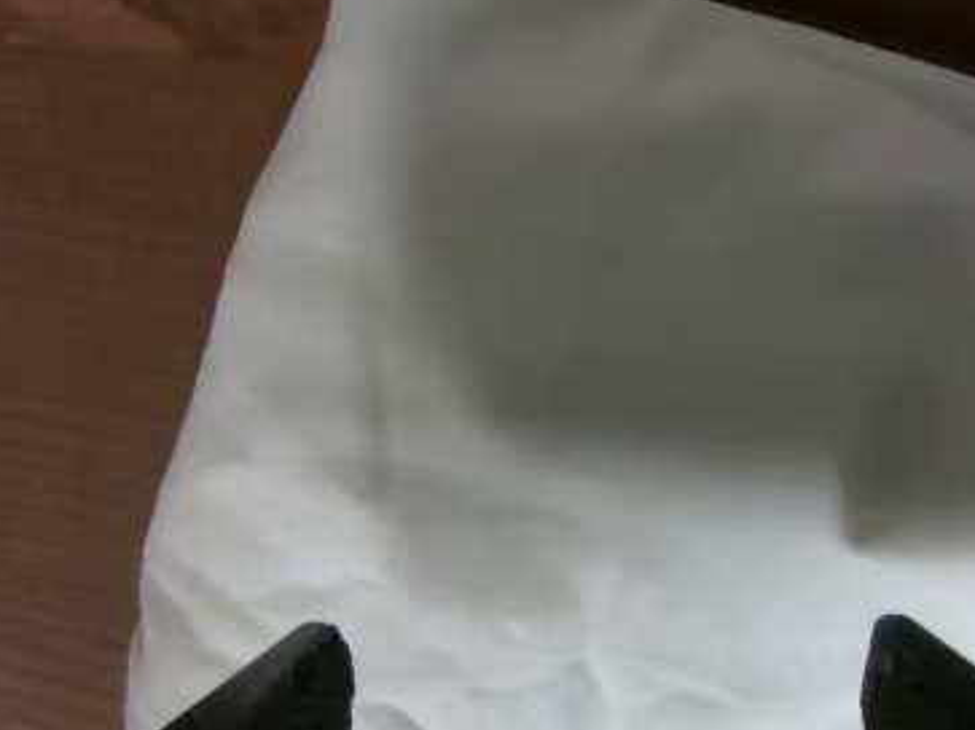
How much further along its pointing direction must the tool tip go to reach the level of the white cloth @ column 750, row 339?
4.9 cm.
Looking at the image, is the white cloth situated on the gripper's left or right?
Right.
quick one: wrist camera frame, up or down for the fingers to point at the white cloth
Up.
